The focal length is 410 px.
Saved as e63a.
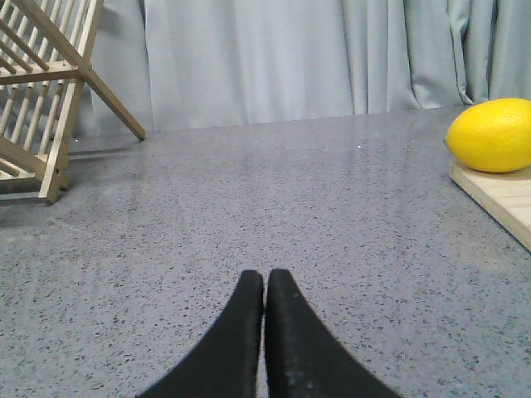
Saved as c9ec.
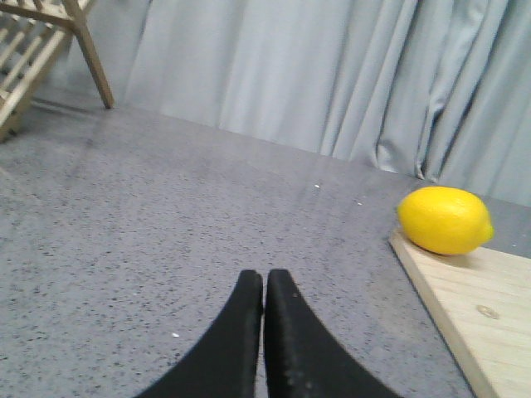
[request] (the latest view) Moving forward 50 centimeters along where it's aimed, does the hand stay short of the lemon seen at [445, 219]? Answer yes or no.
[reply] No.
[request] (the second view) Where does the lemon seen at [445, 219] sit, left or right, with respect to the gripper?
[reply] Right, as far as I can tell.
